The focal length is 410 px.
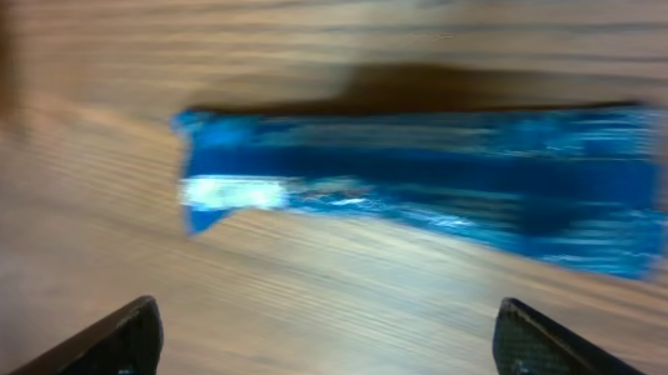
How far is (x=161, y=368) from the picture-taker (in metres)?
0.328

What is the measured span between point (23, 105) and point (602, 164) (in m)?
0.286

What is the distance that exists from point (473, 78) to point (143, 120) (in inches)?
6.35

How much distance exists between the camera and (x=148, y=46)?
0.604 feet

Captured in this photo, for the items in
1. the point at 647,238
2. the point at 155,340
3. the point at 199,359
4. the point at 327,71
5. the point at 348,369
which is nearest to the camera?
the point at 155,340

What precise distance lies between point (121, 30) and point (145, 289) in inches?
6.94

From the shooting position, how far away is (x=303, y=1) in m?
0.154

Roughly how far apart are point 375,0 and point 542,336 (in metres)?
0.121

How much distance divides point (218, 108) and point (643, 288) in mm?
201

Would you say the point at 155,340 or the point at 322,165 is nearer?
the point at 155,340

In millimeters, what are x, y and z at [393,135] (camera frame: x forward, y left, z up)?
(149, -22, 19)

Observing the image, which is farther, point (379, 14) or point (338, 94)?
point (338, 94)

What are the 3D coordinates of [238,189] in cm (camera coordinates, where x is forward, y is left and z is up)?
(15.7, 3.7, -0.1)

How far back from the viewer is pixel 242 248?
0.759ft

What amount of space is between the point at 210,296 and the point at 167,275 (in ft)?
0.107

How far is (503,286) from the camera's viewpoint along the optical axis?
0.192 m

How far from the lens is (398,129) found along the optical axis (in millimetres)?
149

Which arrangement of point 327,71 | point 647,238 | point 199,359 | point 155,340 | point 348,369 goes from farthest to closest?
point 199,359 → point 348,369 → point 327,71 → point 647,238 → point 155,340

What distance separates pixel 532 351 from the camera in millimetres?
80

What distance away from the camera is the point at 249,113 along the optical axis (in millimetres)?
186

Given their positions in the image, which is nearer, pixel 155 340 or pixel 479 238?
pixel 155 340

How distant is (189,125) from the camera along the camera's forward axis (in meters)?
0.183

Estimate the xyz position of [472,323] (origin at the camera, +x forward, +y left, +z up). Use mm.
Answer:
(209, -70, -69)
